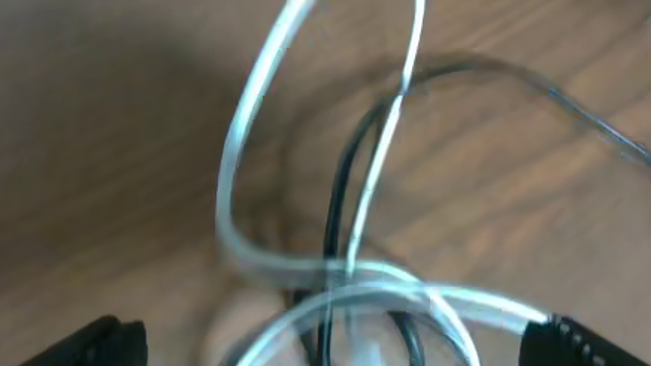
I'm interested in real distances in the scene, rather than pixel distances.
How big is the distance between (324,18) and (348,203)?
0.080 meters

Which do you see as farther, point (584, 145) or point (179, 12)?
point (584, 145)

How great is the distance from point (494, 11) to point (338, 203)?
12.2 centimetres

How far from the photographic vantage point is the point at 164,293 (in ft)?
0.573

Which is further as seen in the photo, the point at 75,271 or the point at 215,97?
the point at 215,97

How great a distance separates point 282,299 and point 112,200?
0.071 meters

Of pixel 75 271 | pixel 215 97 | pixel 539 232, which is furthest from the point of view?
pixel 539 232

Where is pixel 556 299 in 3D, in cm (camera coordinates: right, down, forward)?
(10.0, 5.0, 20.7)

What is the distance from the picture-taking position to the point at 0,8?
0.180 metres

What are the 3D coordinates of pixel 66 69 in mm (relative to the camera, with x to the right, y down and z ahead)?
(-96, -42, 181)

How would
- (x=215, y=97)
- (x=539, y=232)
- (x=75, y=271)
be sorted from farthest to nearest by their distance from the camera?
(x=539, y=232)
(x=215, y=97)
(x=75, y=271)

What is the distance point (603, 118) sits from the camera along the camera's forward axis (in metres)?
0.230

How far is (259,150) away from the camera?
19.1 cm

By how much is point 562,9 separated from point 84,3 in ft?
0.713

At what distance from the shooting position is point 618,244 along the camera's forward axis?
0.219 meters

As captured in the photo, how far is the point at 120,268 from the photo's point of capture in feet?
0.568

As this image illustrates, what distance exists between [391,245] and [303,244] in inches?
1.41

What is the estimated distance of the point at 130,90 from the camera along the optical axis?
0.185 m

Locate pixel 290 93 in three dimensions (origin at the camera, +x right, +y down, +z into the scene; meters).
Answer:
(-0.014, -0.037, 0.198)

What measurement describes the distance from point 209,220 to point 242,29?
0.079 metres

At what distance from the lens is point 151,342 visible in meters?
0.171

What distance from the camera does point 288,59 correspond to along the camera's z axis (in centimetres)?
20.0
